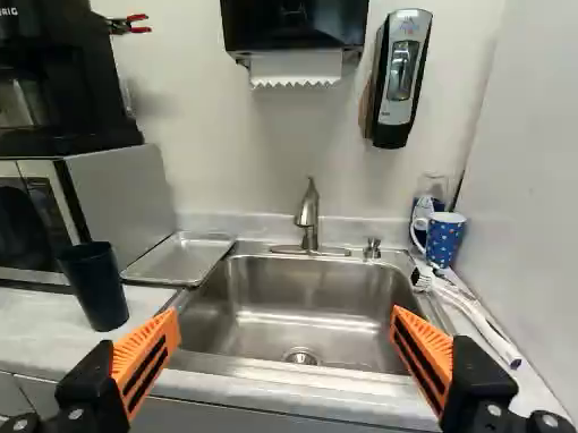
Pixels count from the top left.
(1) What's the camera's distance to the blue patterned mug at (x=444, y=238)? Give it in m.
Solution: Roughly 0.723 metres from the viewpoint.
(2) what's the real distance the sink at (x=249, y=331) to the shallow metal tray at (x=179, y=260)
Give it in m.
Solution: 0.311 metres
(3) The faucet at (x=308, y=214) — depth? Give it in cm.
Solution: I'd estimate 80.1 centimetres.
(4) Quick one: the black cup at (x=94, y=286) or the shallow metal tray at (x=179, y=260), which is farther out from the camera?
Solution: The shallow metal tray is the more distant one.
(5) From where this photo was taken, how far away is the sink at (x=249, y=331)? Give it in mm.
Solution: About 843 millimetres from the camera.
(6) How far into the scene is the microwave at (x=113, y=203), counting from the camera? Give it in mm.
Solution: I'd estimate 669 millimetres.
